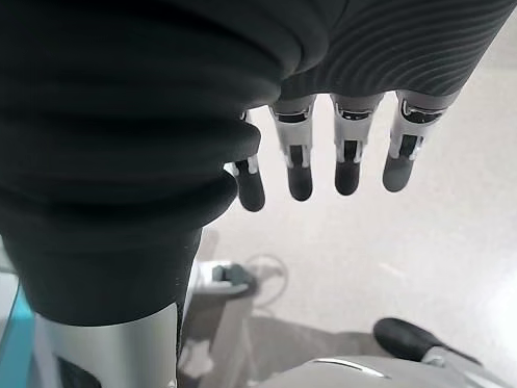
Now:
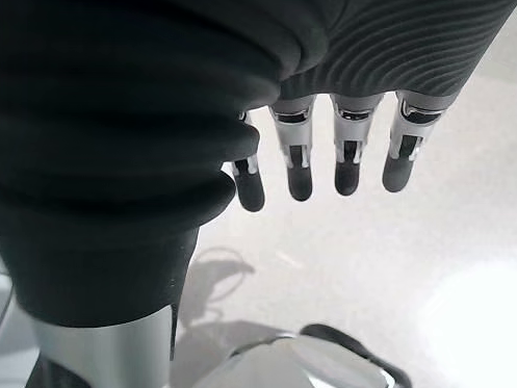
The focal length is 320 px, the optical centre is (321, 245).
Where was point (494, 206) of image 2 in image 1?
out of view
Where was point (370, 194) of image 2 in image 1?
[432, 195]
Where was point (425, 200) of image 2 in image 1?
[488, 197]
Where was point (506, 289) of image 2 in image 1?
out of view
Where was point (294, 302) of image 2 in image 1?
[367, 298]
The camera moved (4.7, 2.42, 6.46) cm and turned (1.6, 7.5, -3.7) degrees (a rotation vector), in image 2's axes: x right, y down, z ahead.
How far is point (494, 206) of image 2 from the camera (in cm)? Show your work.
In image 1: out of view, so can't triangulate
Depth by eye ≈ 52.2 cm
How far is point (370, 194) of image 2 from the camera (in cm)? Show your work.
In image 1: (432, 195)
Lens distortion: small
With the camera's turn undone = (432, 195) rotated by (-1.6, -7.5, 3.7) degrees = (389, 211)
Shift in x = 389 - 370 = 19 px
Pixels from centre = 389 - 321 = 68 px
Depth = (focal length * move right - pixels from centre * move ahead) / shift = (320 * 4.7 - 68 * 6.46) / 19 = (1504 - 439.28) / 19 = 1064.72 / 19 = 56.0 cm
